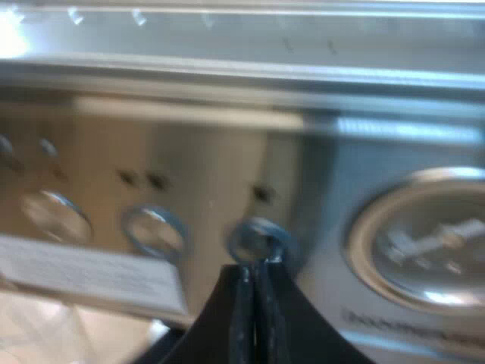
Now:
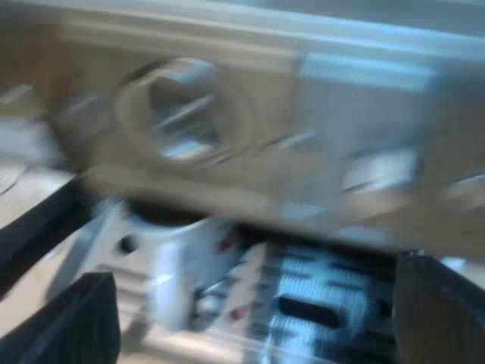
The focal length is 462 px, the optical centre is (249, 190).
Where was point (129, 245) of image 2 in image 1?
out of view
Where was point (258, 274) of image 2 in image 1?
out of view
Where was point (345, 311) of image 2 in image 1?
out of view
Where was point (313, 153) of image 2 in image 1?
out of view
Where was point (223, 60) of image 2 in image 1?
out of view
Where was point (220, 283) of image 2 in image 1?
out of view
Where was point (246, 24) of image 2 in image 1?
out of view
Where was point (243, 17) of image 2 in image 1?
out of view
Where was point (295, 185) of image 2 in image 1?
out of view
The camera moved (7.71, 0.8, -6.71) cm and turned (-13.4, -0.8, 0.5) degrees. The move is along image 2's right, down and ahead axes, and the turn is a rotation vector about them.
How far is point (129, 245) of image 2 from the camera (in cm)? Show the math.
In image 1: out of view, so can't triangulate
Estimated depth: about 40.7 cm
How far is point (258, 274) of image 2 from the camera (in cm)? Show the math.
In image 1: out of view, so can't triangulate
Estimated depth: about 38.5 cm
